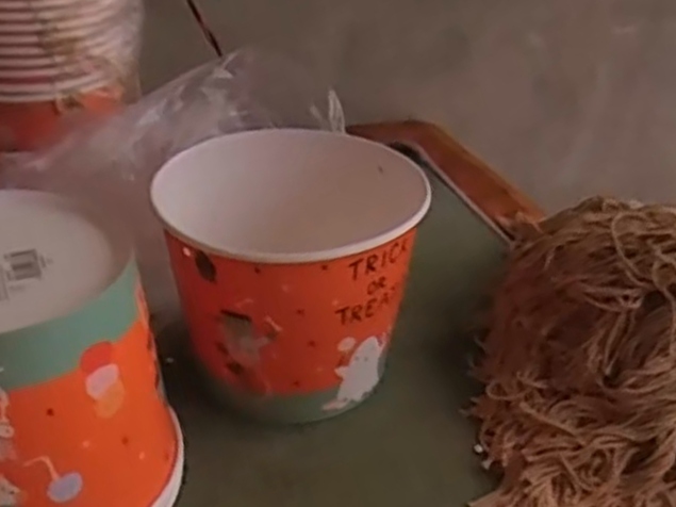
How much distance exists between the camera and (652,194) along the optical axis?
1160 millimetres

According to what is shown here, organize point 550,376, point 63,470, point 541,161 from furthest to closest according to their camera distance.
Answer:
point 541,161, point 550,376, point 63,470

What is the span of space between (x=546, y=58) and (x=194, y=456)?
710 mm

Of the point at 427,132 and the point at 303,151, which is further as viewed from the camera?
the point at 427,132

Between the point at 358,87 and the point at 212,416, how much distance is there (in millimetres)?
494

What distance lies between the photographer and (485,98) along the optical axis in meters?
1.003

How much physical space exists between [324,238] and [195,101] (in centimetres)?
13.0

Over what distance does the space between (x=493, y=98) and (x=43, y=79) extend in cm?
57.3

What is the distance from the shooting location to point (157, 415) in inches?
17.38

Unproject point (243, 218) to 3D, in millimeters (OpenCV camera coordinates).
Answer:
(-65, -24, 569)

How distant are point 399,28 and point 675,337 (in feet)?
1.707

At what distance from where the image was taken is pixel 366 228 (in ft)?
1.908

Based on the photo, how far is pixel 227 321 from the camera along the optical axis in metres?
0.480

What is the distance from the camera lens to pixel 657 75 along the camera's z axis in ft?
3.557

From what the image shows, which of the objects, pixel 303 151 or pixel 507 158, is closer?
pixel 303 151

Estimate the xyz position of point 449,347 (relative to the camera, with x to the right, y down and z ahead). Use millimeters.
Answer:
(80, 68, 594)

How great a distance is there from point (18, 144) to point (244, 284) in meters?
0.271

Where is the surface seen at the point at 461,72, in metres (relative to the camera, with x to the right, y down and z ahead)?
(0.146, -0.213, 0.972)

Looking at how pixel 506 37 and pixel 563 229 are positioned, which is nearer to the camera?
pixel 563 229

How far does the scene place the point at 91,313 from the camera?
0.384 m

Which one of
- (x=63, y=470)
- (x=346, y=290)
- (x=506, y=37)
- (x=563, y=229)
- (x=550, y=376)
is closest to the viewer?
(x=63, y=470)

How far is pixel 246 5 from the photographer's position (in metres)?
0.826

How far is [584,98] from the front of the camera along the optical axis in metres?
1.049
